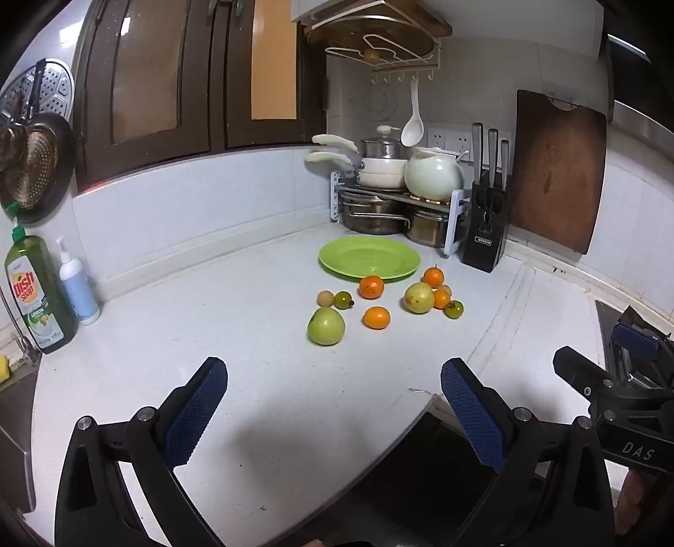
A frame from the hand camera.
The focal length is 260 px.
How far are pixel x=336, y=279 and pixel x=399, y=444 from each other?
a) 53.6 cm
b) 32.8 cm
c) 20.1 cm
b
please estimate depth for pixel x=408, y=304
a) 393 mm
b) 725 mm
a
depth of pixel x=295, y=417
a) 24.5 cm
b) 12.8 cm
a
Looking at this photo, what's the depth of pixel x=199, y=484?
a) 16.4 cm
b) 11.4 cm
a
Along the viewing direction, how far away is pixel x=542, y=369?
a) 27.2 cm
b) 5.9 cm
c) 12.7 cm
a
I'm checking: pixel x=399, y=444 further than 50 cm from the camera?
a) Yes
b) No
b
